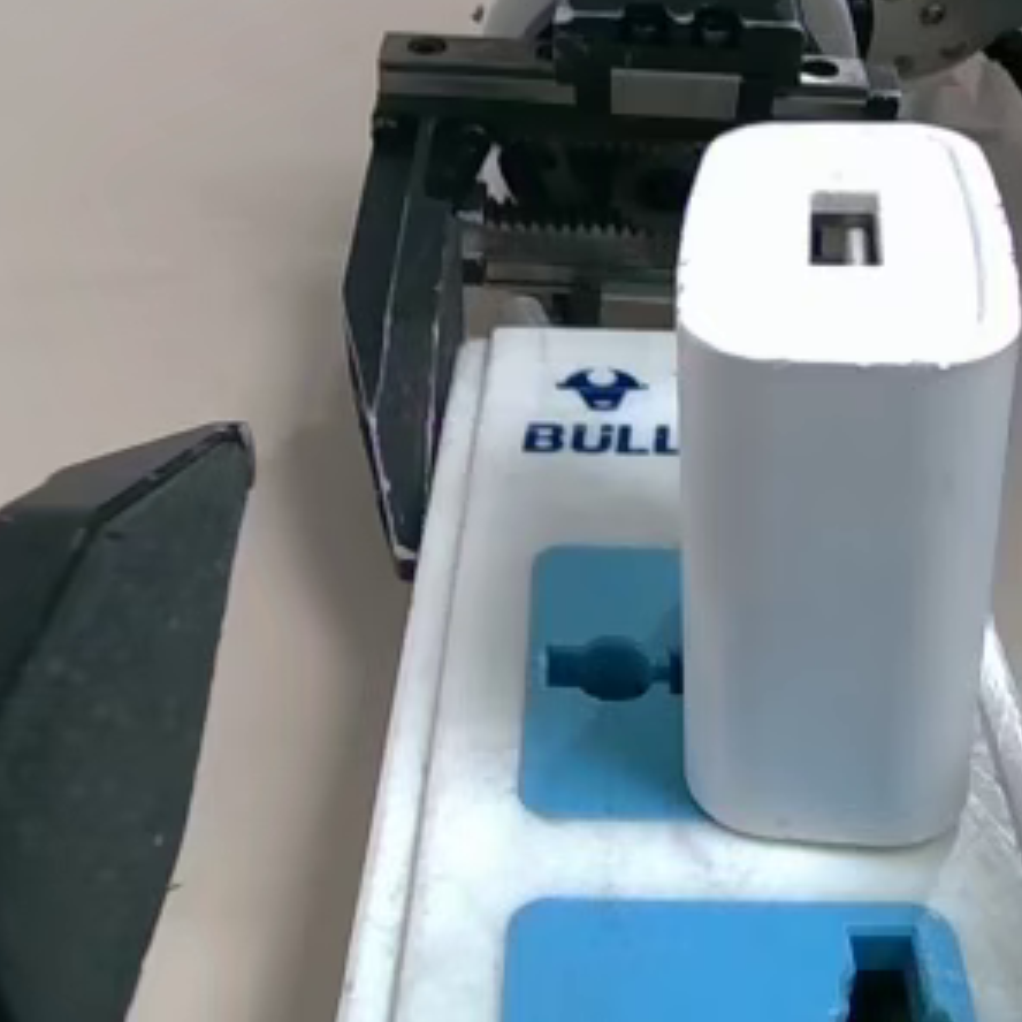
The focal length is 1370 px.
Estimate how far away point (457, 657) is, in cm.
12.7
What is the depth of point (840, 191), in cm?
10.8
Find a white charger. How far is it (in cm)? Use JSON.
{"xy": [844, 250], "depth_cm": 10.3}
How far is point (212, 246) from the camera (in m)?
0.257
